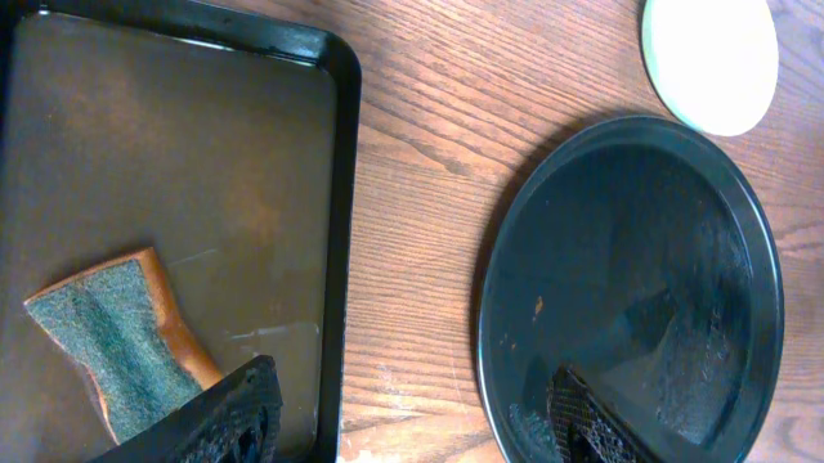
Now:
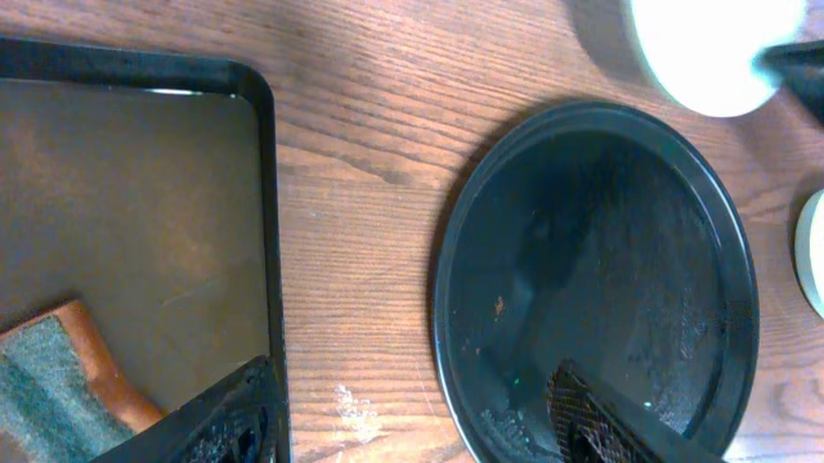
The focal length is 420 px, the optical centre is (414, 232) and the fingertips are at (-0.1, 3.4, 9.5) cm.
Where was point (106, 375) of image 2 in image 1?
[172, 323]
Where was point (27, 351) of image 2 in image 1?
[109, 290]
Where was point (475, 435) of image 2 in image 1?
[502, 427]
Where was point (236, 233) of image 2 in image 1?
[303, 203]
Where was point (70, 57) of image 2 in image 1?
[174, 8]
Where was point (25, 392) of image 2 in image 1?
[102, 329]
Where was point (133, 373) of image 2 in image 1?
[195, 325]
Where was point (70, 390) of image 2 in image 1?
[143, 332]
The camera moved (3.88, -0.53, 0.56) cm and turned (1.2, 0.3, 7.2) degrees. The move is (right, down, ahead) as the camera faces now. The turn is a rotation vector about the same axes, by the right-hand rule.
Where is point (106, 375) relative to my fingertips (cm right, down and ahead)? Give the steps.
Match in image 1: (172, 323)
Lens distortion: small
With the camera's turn undone = (172, 323) rotated by (-1.2, -0.3, -7.2) degrees = (182, 363)
Shift in x = 182 - 106 = 76 px
Pixels from centre = 182 - 414 = -232 px
Depth = (focal length · move right - pixels from centre · move ahead) / shift = (420 · 3.88 - (-232) · 0.56) / 76 = (1629.6 - (-129.92)) / 76 = 1759.52 / 76 = 23.2 cm
Right of the camera ≈ -17.3 cm
Down from the camera ≈ 8.0 cm
Offset = (right, down, depth) - fingertips = (-17.3, 8.0, 23.2) - (-0.1, 3.4, 9.5) = (-17.2, 4.6, 13.7) cm
Would the fingertips close on that exact spot? no
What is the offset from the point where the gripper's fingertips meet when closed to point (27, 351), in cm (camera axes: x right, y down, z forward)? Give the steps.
Match in image 1: (109, 290)
Lens distortion: small
With the camera's turn undone = (109, 290) rotated by (-1.2, -0.3, -7.2) degrees = (115, 337)
Shift in x = 115 - 27 = 88 px
Pixels from centre = 115 - 414 = -299 px
Depth = (focal length · move right - pixels from centre · move ahead) / shift = (420 · 3.88 - (-299) · 0.56) / 88 = (1629.6 - (-167.44)) / 88 = 1797.04 / 88 = 20.4 cm
Right of the camera ≈ -19.1 cm
Down from the camera ≈ 5.9 cm
Offset = (right, down, depth) - fingertips = (-19.1, 5.9, 20.4) - (-0.1, 3.4, 9.5) = (-19.0, 2.5, 10.9) cm
Would the fingertips close on that exact spot? no
